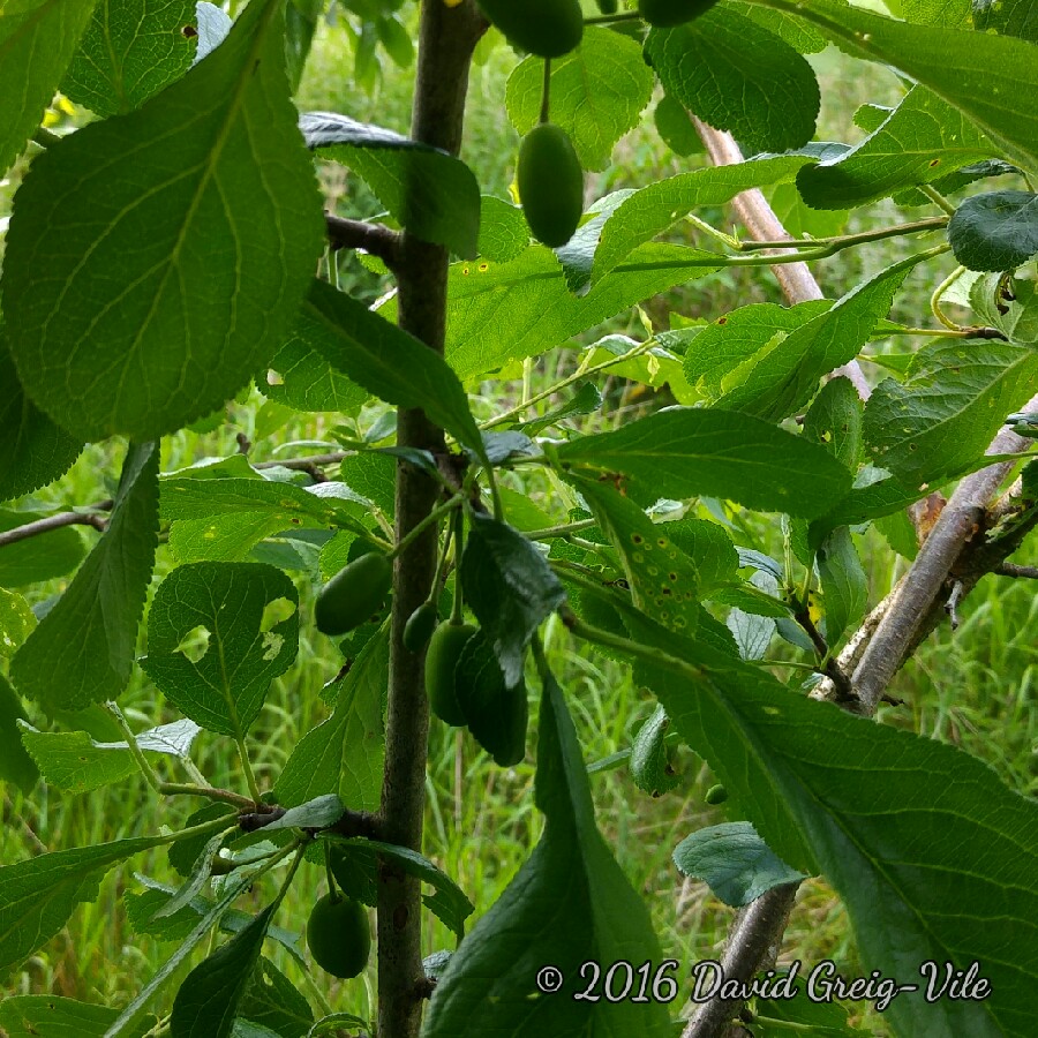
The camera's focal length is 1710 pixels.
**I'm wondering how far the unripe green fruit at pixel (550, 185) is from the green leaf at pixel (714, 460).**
2.6 inches

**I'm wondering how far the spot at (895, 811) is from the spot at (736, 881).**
4.6 inches

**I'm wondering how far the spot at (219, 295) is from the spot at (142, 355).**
0.7 inches

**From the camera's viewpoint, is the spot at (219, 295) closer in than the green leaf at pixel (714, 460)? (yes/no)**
Yes.

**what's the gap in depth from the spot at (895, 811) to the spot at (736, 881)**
Around 4.3 inches, I think.

